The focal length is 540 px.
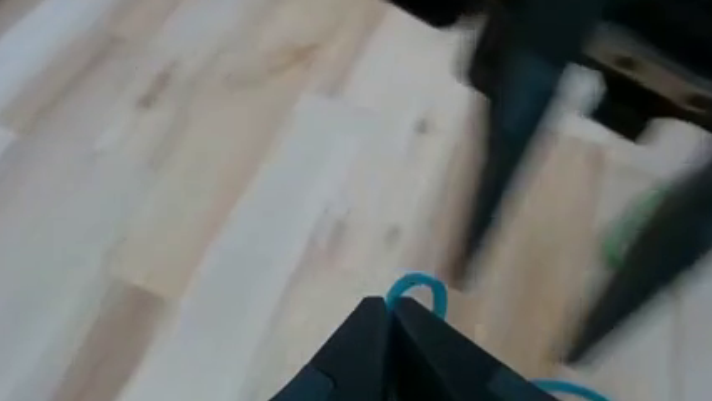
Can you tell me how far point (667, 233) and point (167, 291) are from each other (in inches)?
7.99

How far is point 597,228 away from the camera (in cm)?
28.1

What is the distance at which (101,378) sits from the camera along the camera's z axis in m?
0.222

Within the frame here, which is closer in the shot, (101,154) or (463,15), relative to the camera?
(463,15)

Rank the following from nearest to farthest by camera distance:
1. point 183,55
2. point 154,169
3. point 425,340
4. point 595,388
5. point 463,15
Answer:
point 425,340, point 463,15, point 595,388, point 154,169, point 183,55

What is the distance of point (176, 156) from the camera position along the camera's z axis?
29.2 cm

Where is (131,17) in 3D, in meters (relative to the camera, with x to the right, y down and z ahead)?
(-0.147, -0.119, 0.355)

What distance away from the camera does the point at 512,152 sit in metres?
0.130

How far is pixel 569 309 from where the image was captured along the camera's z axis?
0.253 metres

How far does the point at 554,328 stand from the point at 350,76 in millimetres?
186

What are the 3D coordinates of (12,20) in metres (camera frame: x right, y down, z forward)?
(-0.221, -0.115, 0.347)

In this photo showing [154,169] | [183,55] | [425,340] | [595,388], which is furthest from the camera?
[183,55]

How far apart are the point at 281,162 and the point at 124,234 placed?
0.088m

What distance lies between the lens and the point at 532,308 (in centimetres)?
25.3

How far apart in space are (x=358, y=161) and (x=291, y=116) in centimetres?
4.9

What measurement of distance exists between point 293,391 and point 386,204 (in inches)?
8.55

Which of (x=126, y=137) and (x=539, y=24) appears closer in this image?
(x=539, y=24)

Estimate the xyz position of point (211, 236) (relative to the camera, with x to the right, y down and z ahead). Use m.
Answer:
(-0.071, 0.018, 0.265)

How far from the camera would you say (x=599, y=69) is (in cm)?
16.6

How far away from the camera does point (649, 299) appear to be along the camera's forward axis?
0.121 m

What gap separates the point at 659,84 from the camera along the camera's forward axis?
15.3 cm

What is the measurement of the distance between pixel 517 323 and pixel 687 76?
0.448 feet

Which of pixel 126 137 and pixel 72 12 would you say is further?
pixel 72 12
